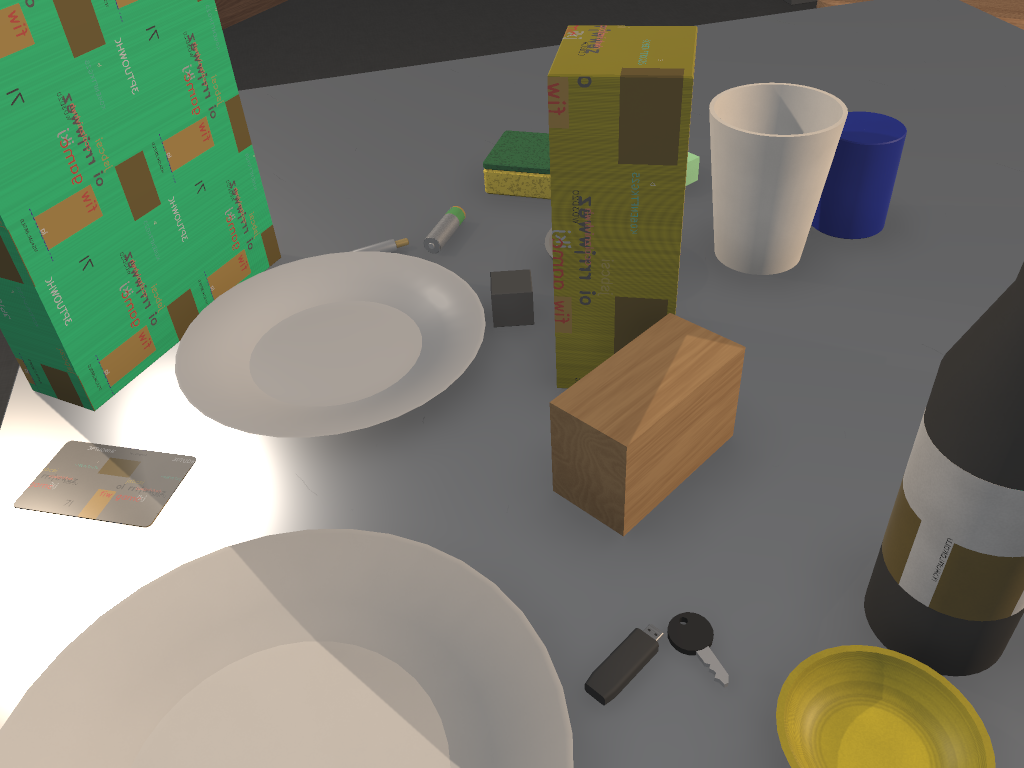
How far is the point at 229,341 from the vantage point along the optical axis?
582 millimetres

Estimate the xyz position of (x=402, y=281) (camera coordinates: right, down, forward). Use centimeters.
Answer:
(-7.7, -7.2, 62.3)

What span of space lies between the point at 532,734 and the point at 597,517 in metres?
0.133

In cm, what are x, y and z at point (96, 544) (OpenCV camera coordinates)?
(-21.9, 8.5, 46.6)

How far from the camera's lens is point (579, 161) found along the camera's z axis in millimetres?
443

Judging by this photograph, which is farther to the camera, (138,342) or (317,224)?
(317,224)

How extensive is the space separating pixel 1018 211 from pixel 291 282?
546 mm

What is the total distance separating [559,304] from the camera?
0.501 meters

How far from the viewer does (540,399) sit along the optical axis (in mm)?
535

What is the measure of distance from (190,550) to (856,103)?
0.715 metres

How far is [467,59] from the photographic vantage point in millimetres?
986

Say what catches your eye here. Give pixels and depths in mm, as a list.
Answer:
- block [644, 420]: 422 mm
- cylinder [861, 177]: 622 mm

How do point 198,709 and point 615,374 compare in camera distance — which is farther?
point 615,374

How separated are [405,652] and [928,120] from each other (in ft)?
2.256

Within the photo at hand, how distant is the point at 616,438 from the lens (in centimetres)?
41.4

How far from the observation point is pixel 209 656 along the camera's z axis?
1.316 ft

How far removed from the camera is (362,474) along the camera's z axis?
49.5cm
